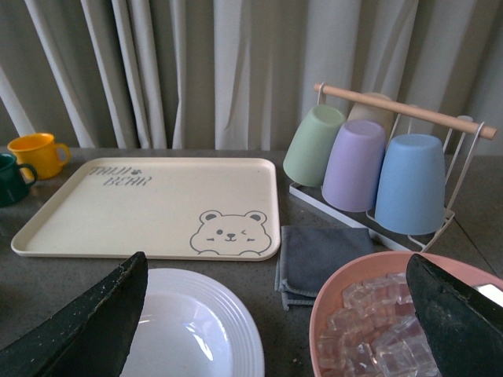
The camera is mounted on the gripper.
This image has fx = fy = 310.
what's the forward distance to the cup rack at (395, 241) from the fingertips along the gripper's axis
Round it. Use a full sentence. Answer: The approach depth from the fingertips to the cup rack at (395, 241) is about 26 cm.
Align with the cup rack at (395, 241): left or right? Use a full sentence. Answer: The lateral correction needed for the cup rack at (395, 241) is to the right.
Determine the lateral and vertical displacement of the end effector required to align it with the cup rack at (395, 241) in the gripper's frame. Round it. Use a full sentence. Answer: The sideways and vertical offset from the gripper's axis to the cup rack at (395, 241) is 19 cm right and 20 cm down.
